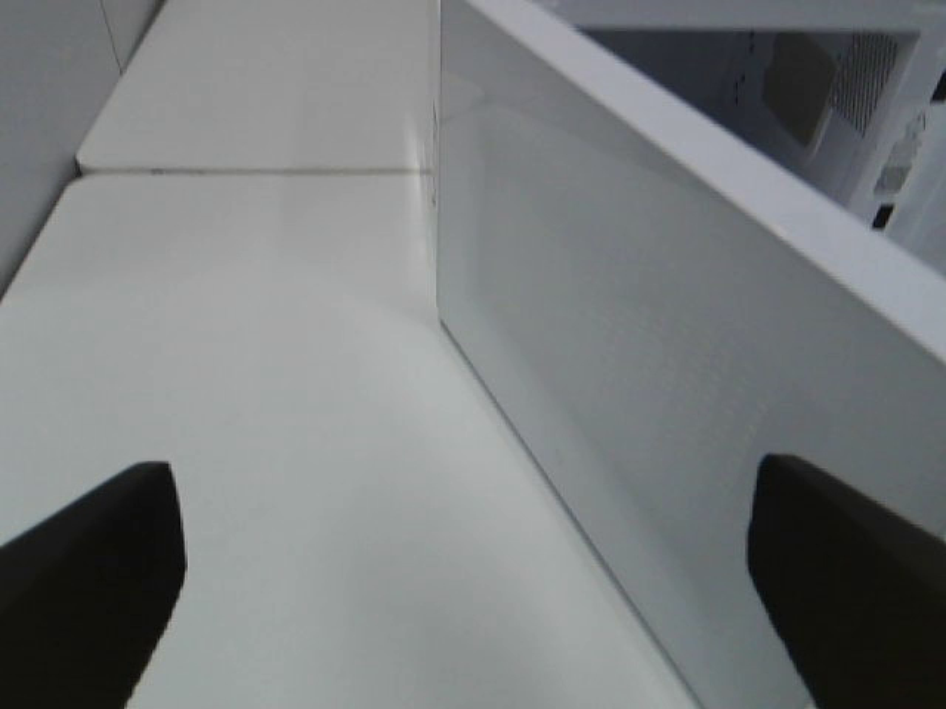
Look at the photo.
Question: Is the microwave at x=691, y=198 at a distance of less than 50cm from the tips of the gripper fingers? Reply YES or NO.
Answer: YES.

